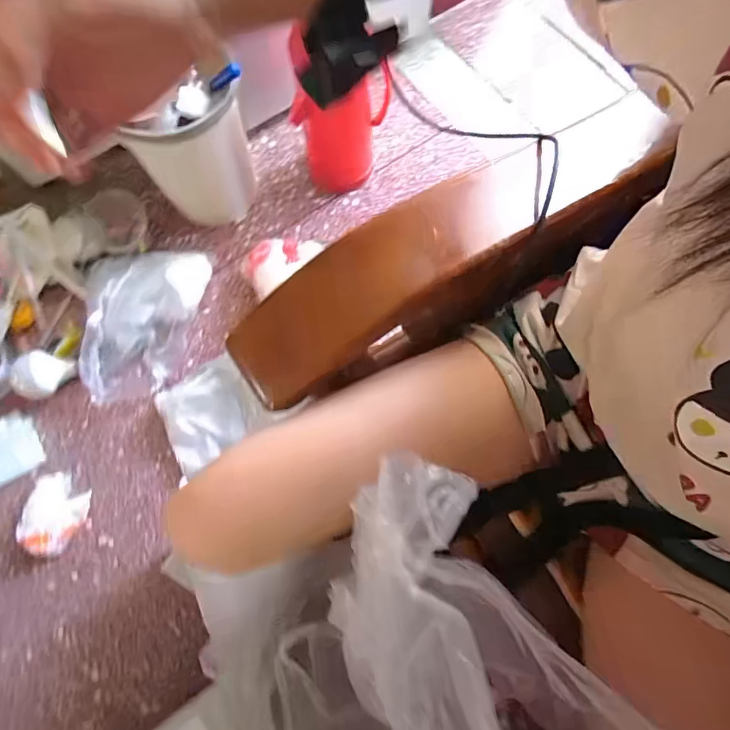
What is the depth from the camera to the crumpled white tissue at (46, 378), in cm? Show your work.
Opposite edges: (8, 373), (76, 373)
Physical size parallel to the image plane ≈ 14.2 cm
Size in pixels = 76 - 8 = 68 px
Focal length ≈ 430 px
Depth = focal length · physical size / size in pixels = 430 · 14.2 / 68 = 89.8 cm
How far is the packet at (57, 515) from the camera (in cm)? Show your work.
Opposite edges: (71, 477), (31, 556)
Physical size parallel to the image plane ≈ 16.8 cm
Size in pixels = √((71 - 31)² + (556 - 477)²) = 89 px
Depth = focal length · physical size / size in pixels = 430 · 16.8 / 89 = 81.2 cm
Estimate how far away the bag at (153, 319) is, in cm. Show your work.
Opposite edges: (146, 252), (146, 398)
Physical size parallel to the image plane ≈ 30.3 cm
Size in pixels = 398 - 252 = 146 px
Depth = focal length · physical size / size in pixels = 430 · 30.3 / 146 = 89.2 cm
